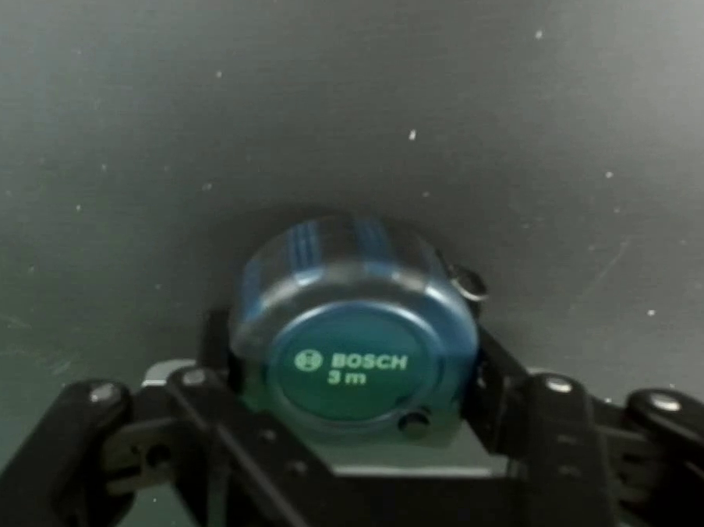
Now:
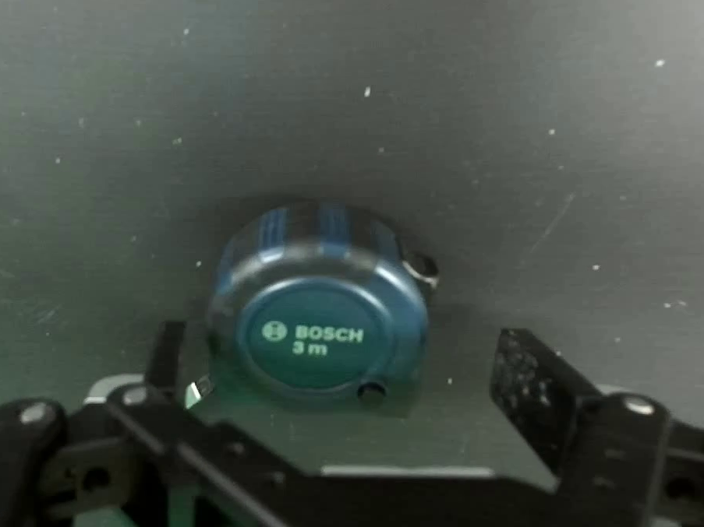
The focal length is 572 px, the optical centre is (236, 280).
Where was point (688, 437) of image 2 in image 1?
on the gripper
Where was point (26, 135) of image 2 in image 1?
[43, 181]
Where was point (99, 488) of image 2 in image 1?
on the gripper
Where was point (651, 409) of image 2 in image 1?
on the gripper
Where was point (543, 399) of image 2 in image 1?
on the gripper
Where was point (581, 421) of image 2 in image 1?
on the gripper
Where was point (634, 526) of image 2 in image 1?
on the gripper
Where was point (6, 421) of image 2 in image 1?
on the gripper
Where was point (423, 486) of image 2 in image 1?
on the gripper
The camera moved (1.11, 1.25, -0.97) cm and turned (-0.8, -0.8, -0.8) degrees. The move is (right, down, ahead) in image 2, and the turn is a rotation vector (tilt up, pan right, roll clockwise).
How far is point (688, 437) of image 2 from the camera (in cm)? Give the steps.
Same point in image 1: it moves with the camera, so can't triangulate
Depth by eye ≈ 11.5 cm
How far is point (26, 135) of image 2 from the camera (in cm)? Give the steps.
Same point in image 1: (43, 181)
Lens distortion: small
Without the rotation = (43, 181) rotated by (0.8, 0.8, 0.8) degrees = (53, 171)
Disparity in y = 171 - 135 = 36 px
Pixels from centre = 171 - 280 = -109 px
Depth = (focal length * move down - pixels from centre * move ahead) / disparity = (572 * 1.25 - (-109) * (-0.97)) / 36 = (715 - 105.73) / 36 = 609.27 / 36 = 16.9 cm
